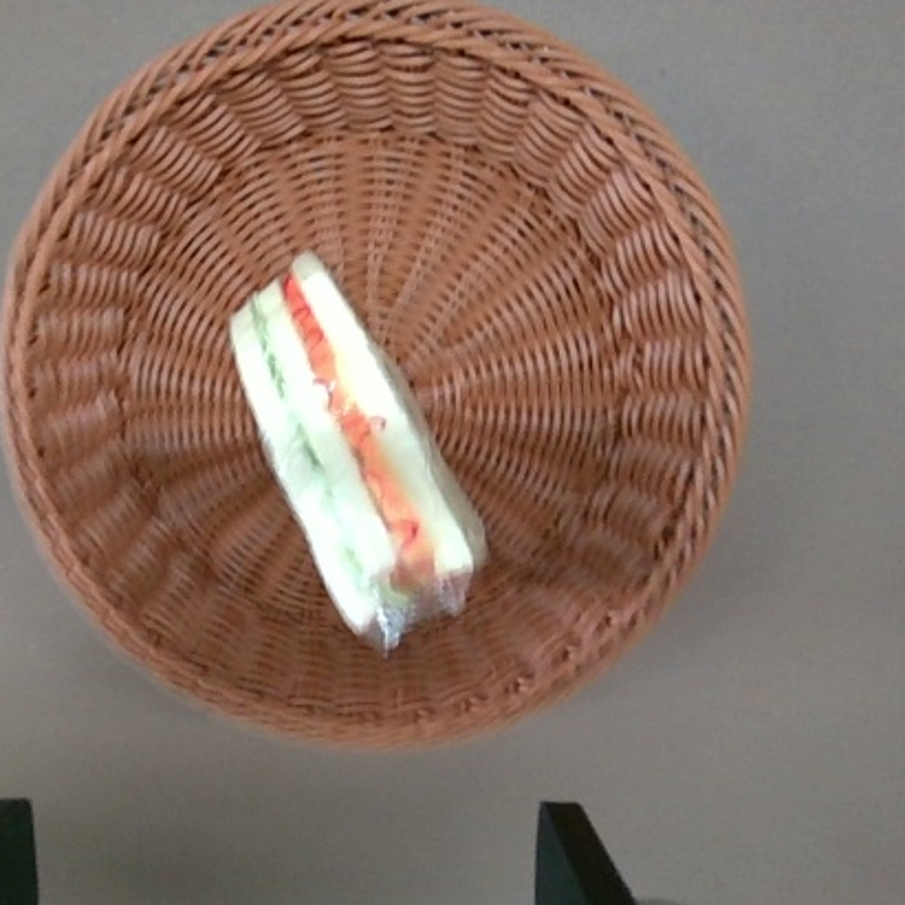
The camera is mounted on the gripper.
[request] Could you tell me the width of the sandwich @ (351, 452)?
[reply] 0.054 m
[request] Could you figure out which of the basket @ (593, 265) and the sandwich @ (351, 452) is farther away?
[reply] The basket
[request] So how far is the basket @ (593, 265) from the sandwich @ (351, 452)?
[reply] 0.146 m
